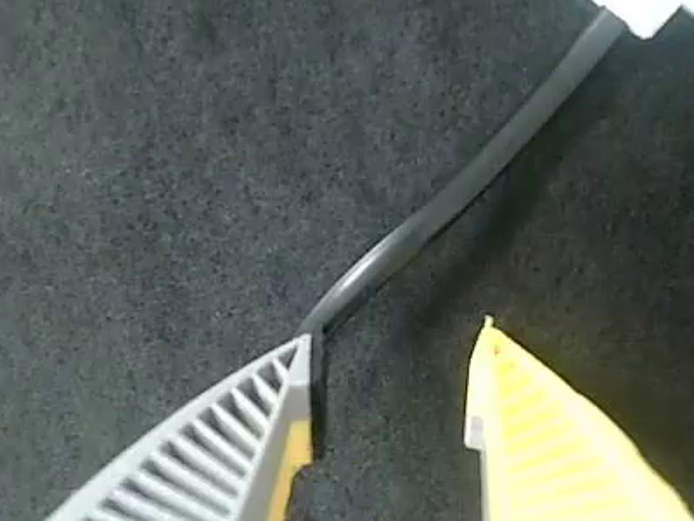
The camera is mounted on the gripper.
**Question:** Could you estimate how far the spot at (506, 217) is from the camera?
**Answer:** 4.5 inches

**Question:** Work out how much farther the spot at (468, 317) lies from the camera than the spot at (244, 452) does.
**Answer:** 1.2 inches

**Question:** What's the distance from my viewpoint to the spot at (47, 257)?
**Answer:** 5.5 inches

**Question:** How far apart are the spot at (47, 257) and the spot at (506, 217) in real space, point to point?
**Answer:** 3.1 inches

